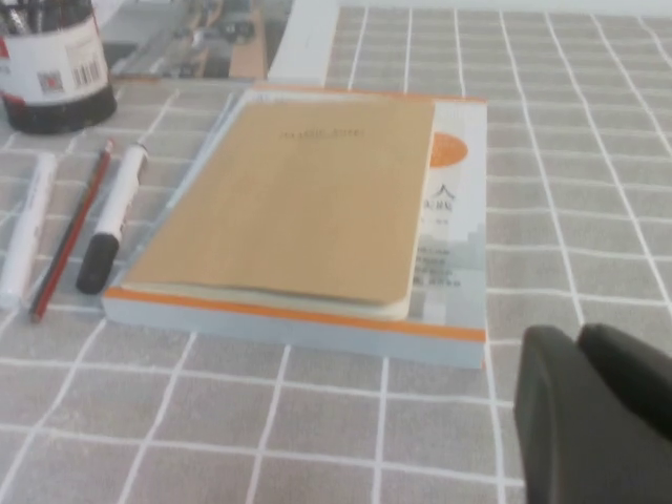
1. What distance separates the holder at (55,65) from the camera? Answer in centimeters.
About 45.3cm
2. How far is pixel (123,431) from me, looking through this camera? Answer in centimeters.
About 27.2cm
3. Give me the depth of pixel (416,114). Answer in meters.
About 0.446m
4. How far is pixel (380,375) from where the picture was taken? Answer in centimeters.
About 29.5cm
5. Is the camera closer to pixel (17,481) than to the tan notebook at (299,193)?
Yep
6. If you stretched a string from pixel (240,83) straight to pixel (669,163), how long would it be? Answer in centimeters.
About 33.5cm
